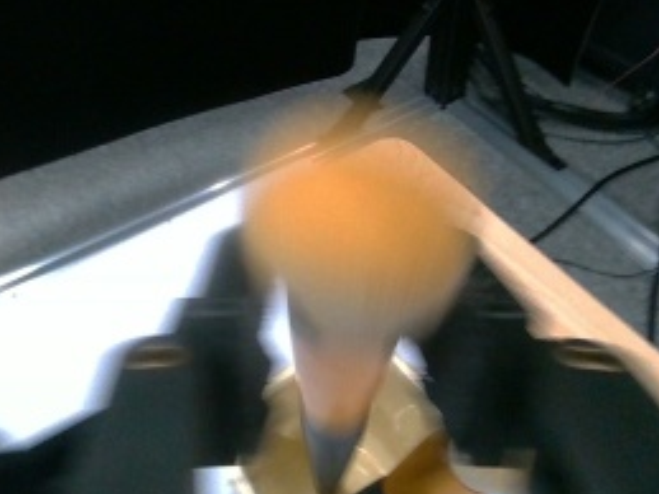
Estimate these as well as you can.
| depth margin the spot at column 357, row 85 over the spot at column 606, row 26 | 0.238 m |
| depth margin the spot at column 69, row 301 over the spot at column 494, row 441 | 0.293 m |
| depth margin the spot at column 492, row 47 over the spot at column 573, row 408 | 1.224 m |
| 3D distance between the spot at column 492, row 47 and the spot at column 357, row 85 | 0.390 m |
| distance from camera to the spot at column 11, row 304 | 0.375 m |
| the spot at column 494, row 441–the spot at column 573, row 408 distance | 0.020 m |
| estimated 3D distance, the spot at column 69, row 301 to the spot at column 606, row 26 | 1.349 m |
